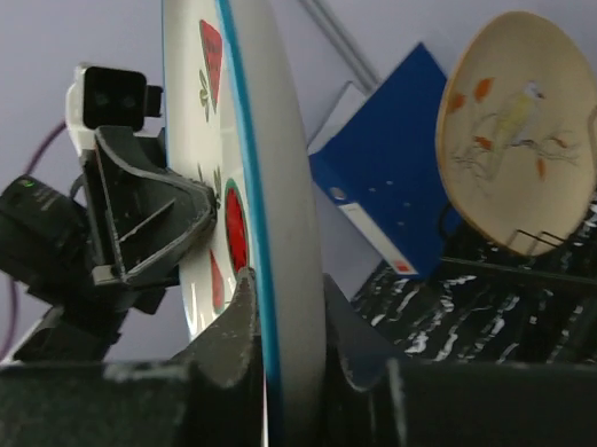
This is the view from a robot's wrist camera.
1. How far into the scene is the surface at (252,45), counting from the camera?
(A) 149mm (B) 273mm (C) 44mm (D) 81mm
D
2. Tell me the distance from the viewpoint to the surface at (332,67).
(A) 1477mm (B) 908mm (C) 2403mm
B
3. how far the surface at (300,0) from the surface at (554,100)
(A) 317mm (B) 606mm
B
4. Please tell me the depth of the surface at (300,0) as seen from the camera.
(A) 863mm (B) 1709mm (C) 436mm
A
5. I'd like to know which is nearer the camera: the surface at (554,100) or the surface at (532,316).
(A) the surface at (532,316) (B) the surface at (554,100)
B
